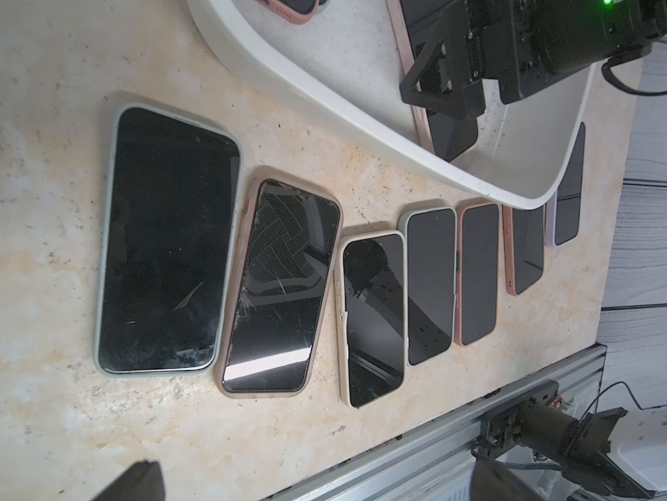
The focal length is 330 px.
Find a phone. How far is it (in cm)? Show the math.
Pixel: (167, 234)
Edge pixels: (151, 372), (179, 116)
Size in the image = √((179 − 151)² + (372 − 116)²) = 258 px
Actual size ≈ 15.0 cm
Distance = focal length × actual size / size in the image = 330 × 15.0 / 258 = 19.2 cm
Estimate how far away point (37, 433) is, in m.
0.19
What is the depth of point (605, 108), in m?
0.49
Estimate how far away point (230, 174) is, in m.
0.22
